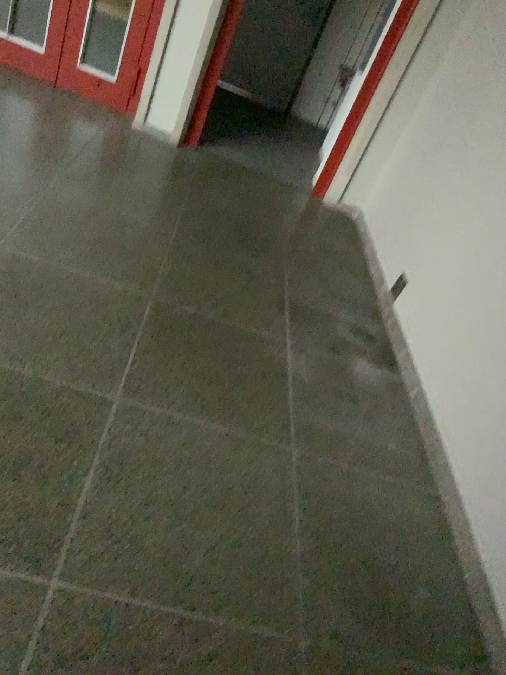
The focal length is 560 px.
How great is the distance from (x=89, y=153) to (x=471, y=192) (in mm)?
2250

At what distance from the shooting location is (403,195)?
12.0ft

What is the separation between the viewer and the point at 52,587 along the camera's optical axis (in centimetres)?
136

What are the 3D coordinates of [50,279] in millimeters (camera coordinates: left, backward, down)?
(840, -2316, -211)

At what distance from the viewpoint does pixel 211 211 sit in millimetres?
3455

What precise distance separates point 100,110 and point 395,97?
213 centimetres

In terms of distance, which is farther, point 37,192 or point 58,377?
point 37,192

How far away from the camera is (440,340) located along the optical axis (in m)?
2.63

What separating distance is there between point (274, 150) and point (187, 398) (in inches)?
135

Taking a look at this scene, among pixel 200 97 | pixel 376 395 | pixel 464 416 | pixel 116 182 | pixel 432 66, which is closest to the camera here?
pixel 464 416

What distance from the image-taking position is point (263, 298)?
2848 mm

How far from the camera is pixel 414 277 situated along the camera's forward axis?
315 centimetres

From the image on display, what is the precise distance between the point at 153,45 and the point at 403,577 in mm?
3747

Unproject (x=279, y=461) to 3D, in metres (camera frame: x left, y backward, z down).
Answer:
(-0.10, -2.00, 0.47)

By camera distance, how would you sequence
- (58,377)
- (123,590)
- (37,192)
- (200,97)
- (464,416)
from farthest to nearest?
(200,97) → (37,192) → (464,416) → (58,377) → (123,590)

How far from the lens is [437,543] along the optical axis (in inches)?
76.7

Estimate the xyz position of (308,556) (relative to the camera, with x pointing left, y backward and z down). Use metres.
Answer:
(-0.17, -1.72, 0.70)

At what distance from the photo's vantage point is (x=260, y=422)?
2123mm

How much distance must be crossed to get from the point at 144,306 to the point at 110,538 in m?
1.12

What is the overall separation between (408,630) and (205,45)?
12.0ft

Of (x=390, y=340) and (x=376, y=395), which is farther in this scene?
(x=390, y=340)

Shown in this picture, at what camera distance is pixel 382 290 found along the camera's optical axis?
135 inches

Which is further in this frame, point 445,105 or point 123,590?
point 445,105
